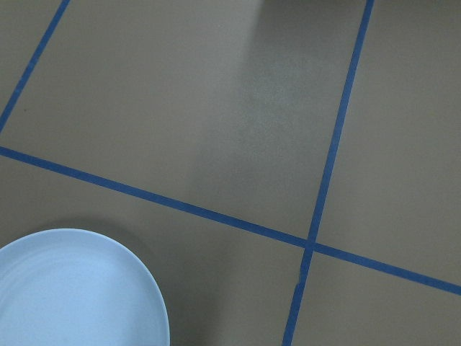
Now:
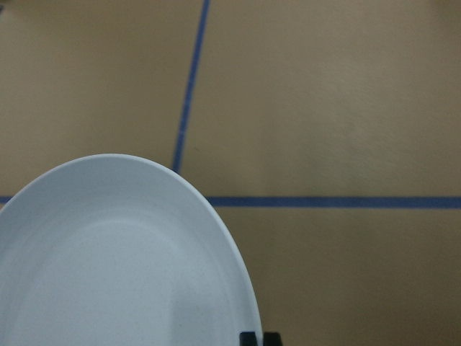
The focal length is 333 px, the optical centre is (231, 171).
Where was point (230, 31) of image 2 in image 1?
[87, 10]
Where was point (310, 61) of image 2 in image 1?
[138, 67]
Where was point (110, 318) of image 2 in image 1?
out of view
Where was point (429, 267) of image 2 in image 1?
[145, 243]
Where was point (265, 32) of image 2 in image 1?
[115, 25]
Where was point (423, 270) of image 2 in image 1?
[141, 244]
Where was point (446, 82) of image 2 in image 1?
[217, 122]
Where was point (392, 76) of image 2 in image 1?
[187, 104]
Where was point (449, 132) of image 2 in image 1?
[200, 159]
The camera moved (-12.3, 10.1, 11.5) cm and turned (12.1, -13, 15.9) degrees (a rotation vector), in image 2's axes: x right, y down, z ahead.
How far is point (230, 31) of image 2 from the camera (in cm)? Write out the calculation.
Match in image 1: (87, 10)
Lens distortion: small
Without the rotation = (87, 10) rotated by (-12.1, 13, -15.9) degrees = (151, 127)
Parallax in y = 127 - 31 = 96 px
Pixels from centre = 127 - 171 = -44 px
Depth = (focal length * move down - pixels from centre * move ahead) / parallax = (333 * 10.1 - (-44) * 11.5) / 96 = (3363.3 - (-506)) / 96 = 3869.3 / 96 = 40.3 cm
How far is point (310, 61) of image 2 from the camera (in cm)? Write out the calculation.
Match in image 1: (138, 67)
Lens distortion: small
Without the rotation = (138, 67) rotated by (-12.1, 13, -15.9) degrees = (204, 159)
Parallax in x = 204 - 310 = -106 px
Pixels from centre = 204 - 231 = -27 px
Depth = (focal length * move right - pixels from centre * move ahead) / parallax = (333 * (-12.3) - (-27) * 11.5) / (-106) = (-4095.9 - (-310.5)) / (-106) = -3785.4 / (-106) = 35.7 cm
